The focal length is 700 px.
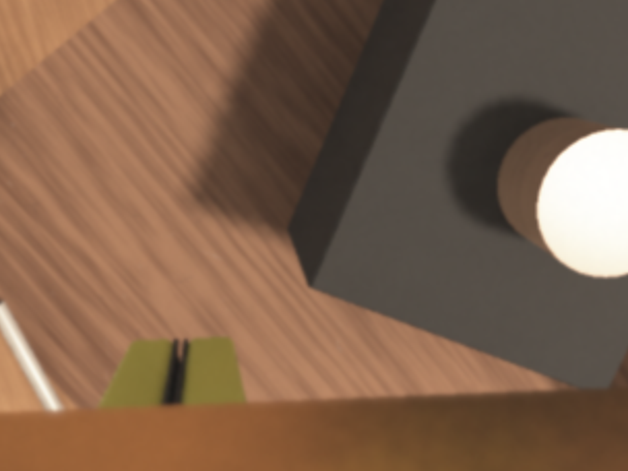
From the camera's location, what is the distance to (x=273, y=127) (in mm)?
258

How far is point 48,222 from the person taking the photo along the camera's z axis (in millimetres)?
256

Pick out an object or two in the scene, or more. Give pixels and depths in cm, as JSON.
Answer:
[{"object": "cylinder", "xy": [591, 195], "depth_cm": 18.7}, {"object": "box", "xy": [536, 29], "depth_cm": 19.9}]

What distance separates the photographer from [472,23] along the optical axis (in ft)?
0.642

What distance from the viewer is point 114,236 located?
262mm

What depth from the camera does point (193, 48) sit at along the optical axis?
245 millimetres
